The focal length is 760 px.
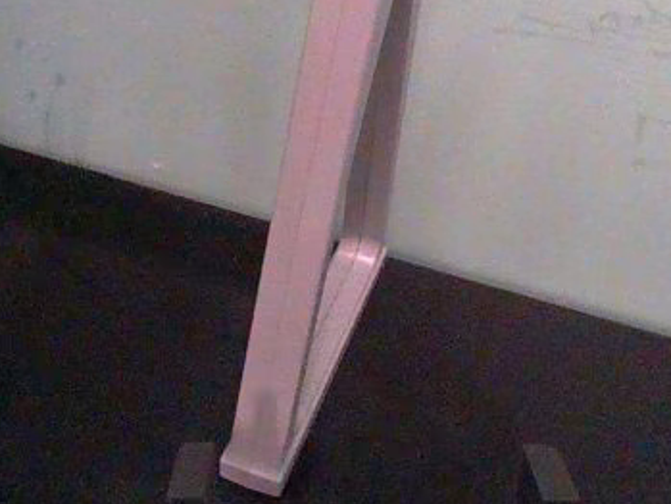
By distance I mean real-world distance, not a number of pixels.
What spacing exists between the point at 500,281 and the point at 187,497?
1.002 feet

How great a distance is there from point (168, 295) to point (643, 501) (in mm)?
235

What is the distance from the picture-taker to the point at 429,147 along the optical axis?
0.392m

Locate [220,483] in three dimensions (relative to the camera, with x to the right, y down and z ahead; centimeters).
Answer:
(-4.5, 9.0, 29.7)

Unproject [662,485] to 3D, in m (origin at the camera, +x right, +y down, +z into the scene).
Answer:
(0.141, 0.100, 0.327)

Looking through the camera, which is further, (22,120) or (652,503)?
(22,120)

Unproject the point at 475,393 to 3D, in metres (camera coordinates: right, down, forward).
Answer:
(0.065, 0.065, 0.354)

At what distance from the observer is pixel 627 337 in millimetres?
402

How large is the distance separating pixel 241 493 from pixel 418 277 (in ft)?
0.545

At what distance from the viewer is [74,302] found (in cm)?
36.5

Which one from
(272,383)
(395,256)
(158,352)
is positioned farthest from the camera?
(395,256)

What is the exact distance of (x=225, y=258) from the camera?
40.8 cm

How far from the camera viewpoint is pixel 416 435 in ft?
1.080

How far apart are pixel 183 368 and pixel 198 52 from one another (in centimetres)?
17.1

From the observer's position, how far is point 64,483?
0.288 m

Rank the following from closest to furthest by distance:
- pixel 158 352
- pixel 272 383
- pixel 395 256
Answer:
pixel 272 383, pixel 158 352, pixel 395 256

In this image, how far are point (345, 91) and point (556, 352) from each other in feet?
0.696

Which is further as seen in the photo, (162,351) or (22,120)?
(22,120)

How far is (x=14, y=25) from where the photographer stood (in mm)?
428

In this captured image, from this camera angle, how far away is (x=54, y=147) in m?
0.465

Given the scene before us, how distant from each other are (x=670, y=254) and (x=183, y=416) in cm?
25.6

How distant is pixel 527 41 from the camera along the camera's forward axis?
1.157ft

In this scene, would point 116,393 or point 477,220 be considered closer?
point 116,393
